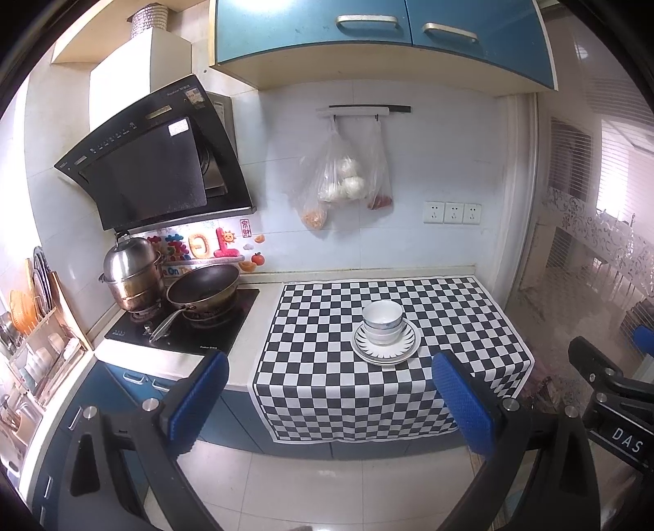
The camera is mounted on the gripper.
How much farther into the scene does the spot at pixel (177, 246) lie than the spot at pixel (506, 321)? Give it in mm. 267 mm.
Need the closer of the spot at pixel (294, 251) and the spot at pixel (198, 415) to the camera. The spot at pixel (198, 415).
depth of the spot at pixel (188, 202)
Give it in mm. 643 mm.
